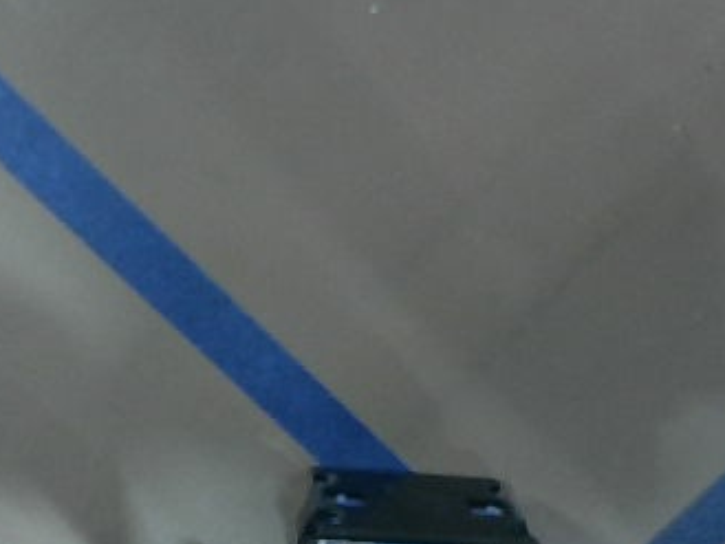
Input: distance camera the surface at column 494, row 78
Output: It's roughly 16.3 cm from the lens.
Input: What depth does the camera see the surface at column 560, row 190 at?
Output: Maybe 16.7 cm.
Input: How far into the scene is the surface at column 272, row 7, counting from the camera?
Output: It's about 15.8 cm away.
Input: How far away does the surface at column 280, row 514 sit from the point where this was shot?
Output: It's roughly 17.5 cm from the lens.
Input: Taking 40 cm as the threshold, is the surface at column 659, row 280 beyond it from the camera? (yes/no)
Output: No
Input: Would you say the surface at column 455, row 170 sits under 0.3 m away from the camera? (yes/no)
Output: Yes
